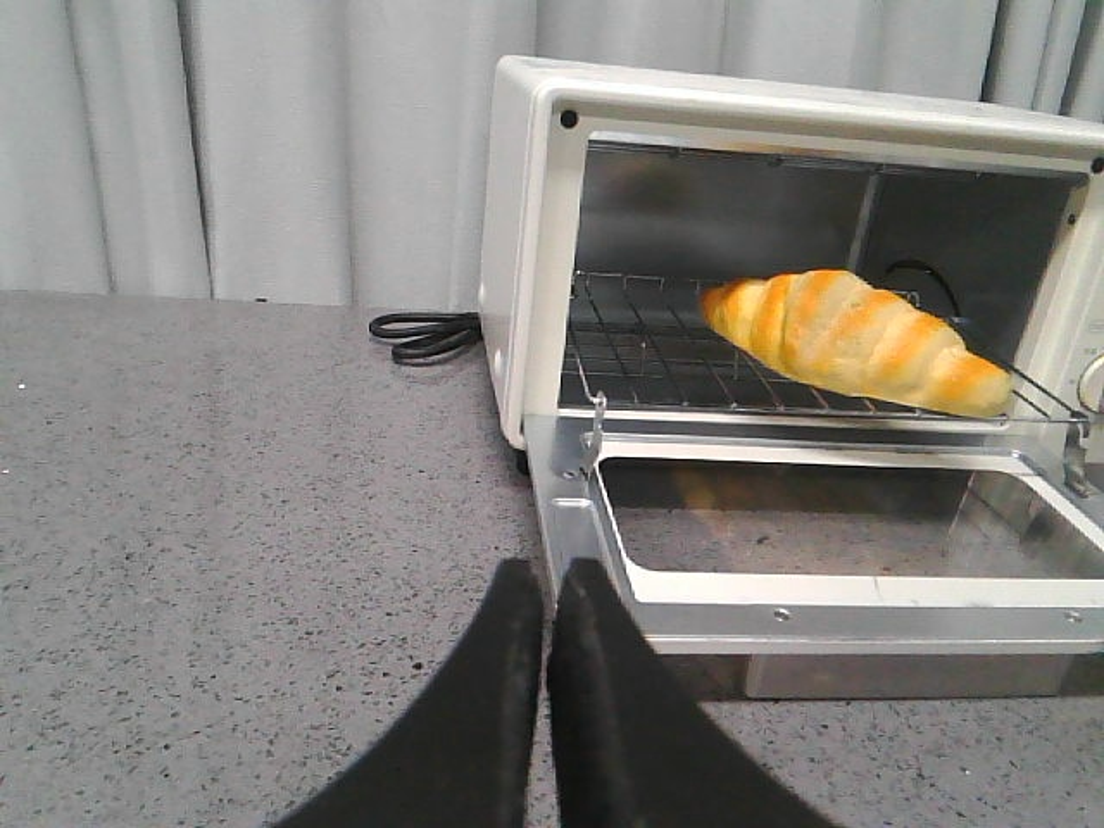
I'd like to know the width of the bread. 54 mm
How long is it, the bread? 153 mm
